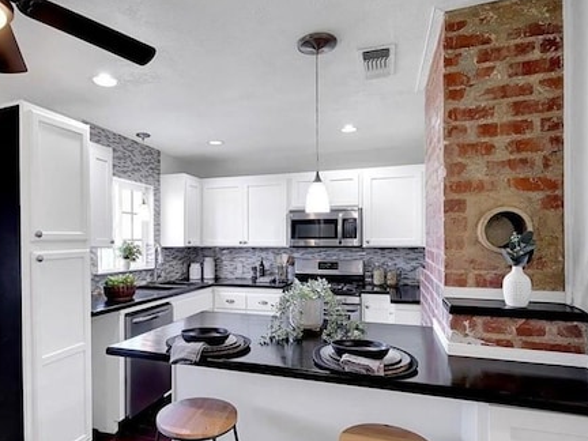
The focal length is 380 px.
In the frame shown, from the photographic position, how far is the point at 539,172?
1779 millimetres

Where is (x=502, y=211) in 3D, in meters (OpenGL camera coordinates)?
(0.88, 0.03, -1.76)

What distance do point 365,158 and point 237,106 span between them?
2.12 m

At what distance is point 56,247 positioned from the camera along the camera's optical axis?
207 cm

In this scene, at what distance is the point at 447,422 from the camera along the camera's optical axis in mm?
1498

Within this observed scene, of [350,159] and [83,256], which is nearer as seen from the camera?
[83,256]

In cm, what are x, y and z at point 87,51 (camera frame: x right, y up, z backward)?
(-114, 93, -204)

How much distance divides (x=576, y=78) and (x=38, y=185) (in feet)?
8.39

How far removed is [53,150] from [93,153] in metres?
0.87

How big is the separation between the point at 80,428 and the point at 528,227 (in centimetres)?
271

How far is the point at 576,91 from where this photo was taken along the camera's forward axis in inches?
66.7

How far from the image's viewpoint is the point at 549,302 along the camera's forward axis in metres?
1.75

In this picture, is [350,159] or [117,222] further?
[350,159]

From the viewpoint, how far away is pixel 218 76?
2455mm

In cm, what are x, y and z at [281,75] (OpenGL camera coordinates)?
(-10, 91, -248)

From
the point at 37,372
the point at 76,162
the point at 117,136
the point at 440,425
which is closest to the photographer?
the point at 440,425

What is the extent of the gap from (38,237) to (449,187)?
2.11 metres

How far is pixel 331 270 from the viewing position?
4552 mm

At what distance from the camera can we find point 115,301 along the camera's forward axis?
281cm

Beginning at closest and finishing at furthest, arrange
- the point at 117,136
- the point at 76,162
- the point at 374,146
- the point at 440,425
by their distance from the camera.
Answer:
the point at 440,425 → the point at 76,162 → the point at 117,136 → the point at 374,146

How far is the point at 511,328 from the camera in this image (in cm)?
164

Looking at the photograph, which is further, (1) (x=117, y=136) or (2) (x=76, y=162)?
(1) (x=117, y=136)

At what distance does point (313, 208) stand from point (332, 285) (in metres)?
2.22
